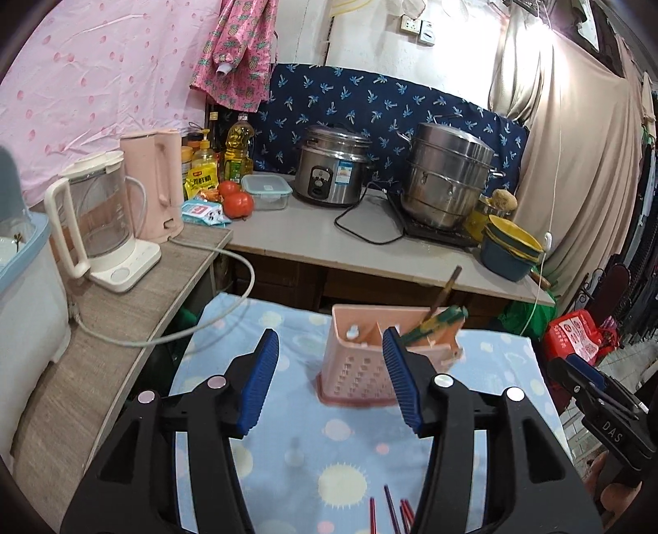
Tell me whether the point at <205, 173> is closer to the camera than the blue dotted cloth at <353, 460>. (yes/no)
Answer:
No
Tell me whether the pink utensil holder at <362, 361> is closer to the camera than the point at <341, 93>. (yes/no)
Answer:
Yes
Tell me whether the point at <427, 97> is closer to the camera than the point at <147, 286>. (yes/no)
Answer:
No
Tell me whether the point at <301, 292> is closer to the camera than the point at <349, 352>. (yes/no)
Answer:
No
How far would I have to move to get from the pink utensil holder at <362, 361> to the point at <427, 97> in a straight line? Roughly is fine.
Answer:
Approximately 104 cm
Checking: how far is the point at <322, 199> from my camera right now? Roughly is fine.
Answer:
Approximately 81 cm
